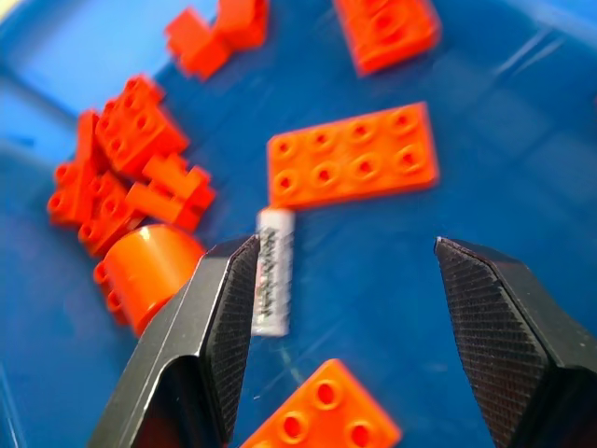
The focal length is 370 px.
[INFO] sensor-to-long orange brick @ (354, 166) distance: 13 cm
[INFO] camera-nearest of the surface at (355, 90) and the surface at (576, 270): the surface at (576, 270)
[INFO] the orange cylinder block @ (147, 273) distance from lens: 13 cm
[INFO] true distance the surface at (576, 270) to the long orange brick @ (354, 166): 8 cm
[INFO] more distant of the surface at (367, 77) / the surface at (449, 161): the surface at (367, 77)
[INFO] distance from the surface at (454, 141) to the orange cylinder block @ (147, 273): 12 cm
[INFO] the surface at (454, 141) camera depth: 13 cm
[INFO] camera range to the surface at (436, 25): 15 cm
